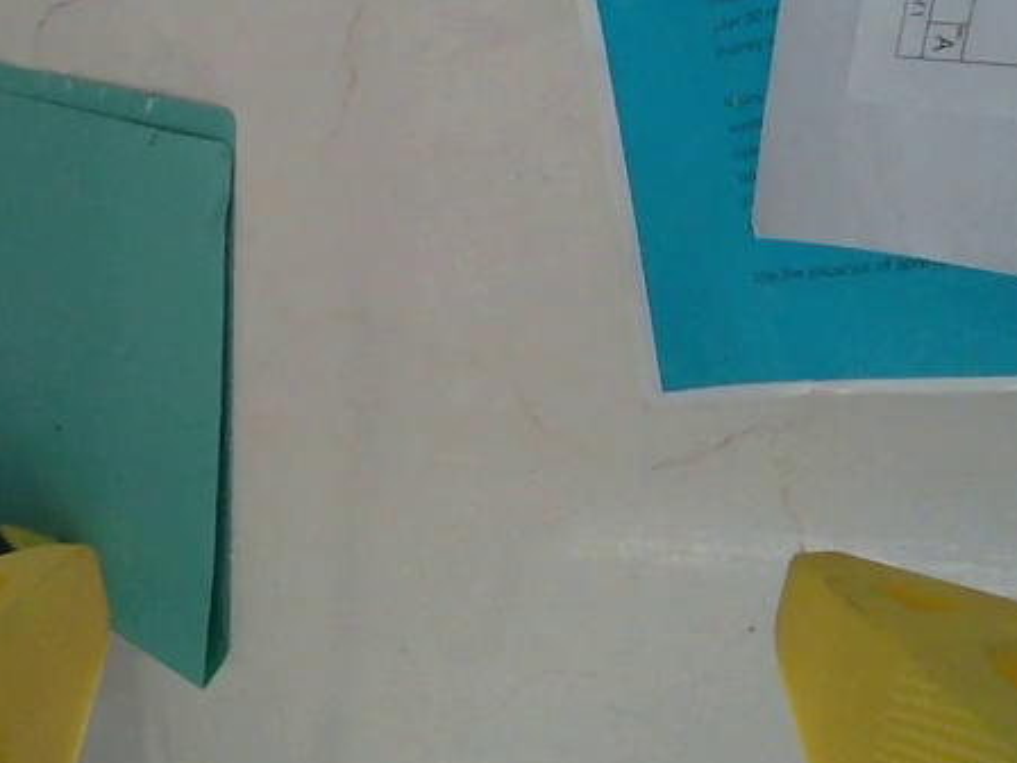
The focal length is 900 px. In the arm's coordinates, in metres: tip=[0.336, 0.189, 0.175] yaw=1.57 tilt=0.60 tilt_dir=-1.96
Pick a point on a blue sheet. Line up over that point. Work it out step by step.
Blue sheet: pixel (709, 180)
Spot straight below the gripper: (776, 272)
Offset right in the image ≈ -0.019 m
Offset up in the image ≈ 0.022 m
Image right, in the arm's axes = (cos(yaw), sin(yaw)) = (cos(1.57), sin(1.57)) = (0.001, 1.000)
Image up, in the arm's axes = (-sin(yaw), cos(yaw)) = (-1.000, 0.001)
Move = offset right × image right + offset up × image up = -0.019 × (0.001, 1.000) + 0.022 × (-1.000, 0.001) = (-0.022, -0.019) m
Target = tip + move = (0.336, 0.189) + (-0.022, -0.019) = (0.314, 0.170) m
Length of the move = √((-0.022)² + (-0.019)²) = 0.029 m
Lined up before moving (within 0.02 m)? 0.029 ≥ 0.02, so no
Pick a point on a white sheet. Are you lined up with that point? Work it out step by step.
White sheet: pixel (977, 21)
Spot straight below the gripper: (776, 272)
Offset right in the image ≈ 0.036 m
Offset up in the image ≈ 0.061 m
Image right, in the arm's axes = (cos(yaw), sin(yaw)) = (cos(1.57), sin(1.57)) = (0.001, 1.000)
Image up, in the arm's axes = (-sin(yaw), cos(yaw)) = (-1.000, 0.001)
Move = offset right × image right + offset up × image up = 0.036 × (0.001, 1.000) + 0.061 × (-1.000, 0.001) = (-0.061, 0.036) m
Target = tip + move = (0.336, 0.189) + (-0.061, 0.036) = (0.275, 0.225) m
Length of the move = √((-0.061)² + 0.036²) = 0.071 m
Lined up (within 0.02 m)? 0.071 ≥ 0.02, so no
